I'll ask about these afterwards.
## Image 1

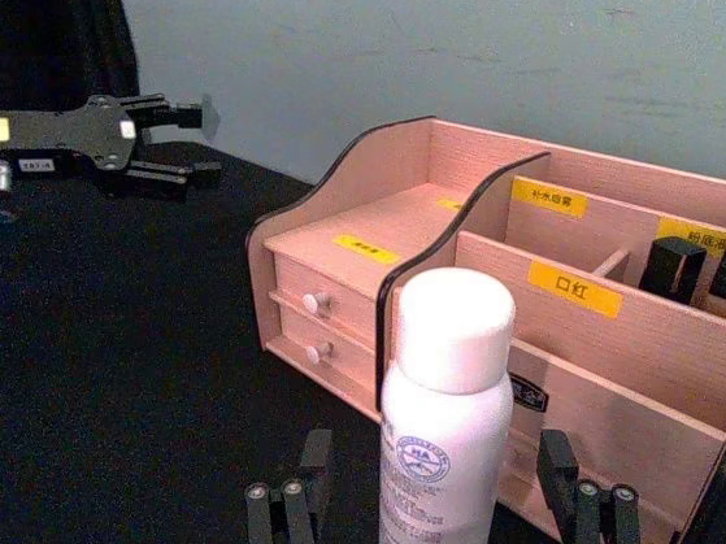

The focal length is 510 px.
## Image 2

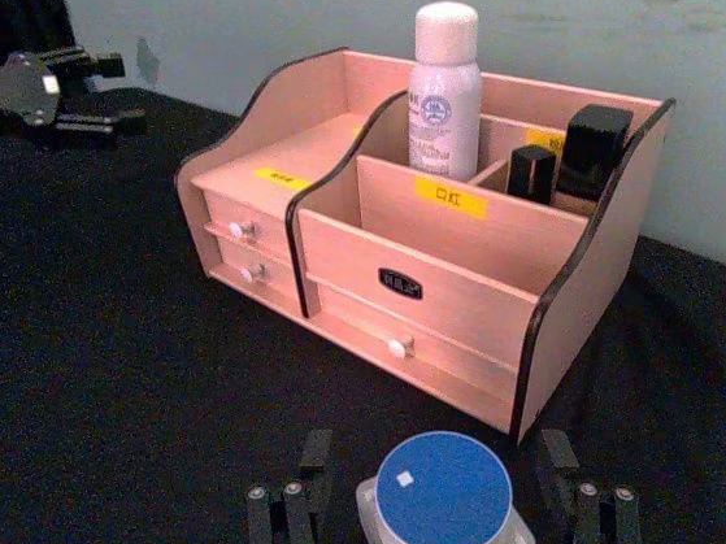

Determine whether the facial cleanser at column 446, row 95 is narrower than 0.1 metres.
yep
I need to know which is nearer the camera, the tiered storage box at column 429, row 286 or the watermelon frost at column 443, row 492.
the watermelon frost
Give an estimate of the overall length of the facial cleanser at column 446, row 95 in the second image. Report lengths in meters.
~0.096 metres
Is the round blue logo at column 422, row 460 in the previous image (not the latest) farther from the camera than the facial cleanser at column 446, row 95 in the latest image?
nope
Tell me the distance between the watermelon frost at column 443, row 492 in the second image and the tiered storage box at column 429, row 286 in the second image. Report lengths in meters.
~0.110 metres
